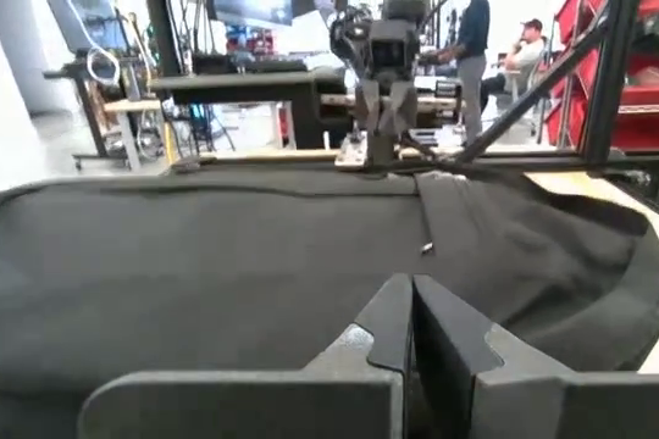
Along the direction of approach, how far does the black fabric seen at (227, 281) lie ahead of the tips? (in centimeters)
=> 6.7 cm along the approach axis.
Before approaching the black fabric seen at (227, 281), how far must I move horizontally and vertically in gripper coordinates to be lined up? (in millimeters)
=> You'd move 80 mm to the left and 32 mm down.
